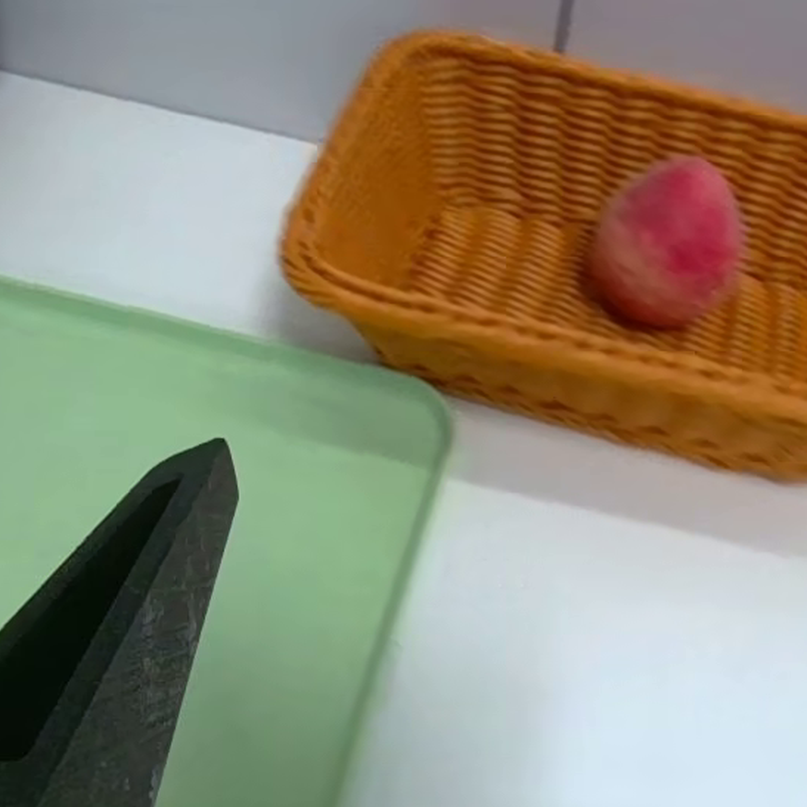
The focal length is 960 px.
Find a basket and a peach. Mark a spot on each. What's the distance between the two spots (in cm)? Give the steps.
Basket: at (489, 140), depth ~ 49.8 cm
Peach: at (666, 244), depth ~ 43.9 cm
Gap in the image plane ~ 10.9 cm
Depth gap = 49.8 - 43.9 = 5.9 cm
Distance = sqrt(gap in the image plane**2 + depth gap**2) = sqrt(10.9**2 + 5.9**2) = 12.4 cm
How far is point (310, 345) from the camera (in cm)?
47.5
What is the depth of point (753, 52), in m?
0.460
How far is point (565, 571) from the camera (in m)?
0.420
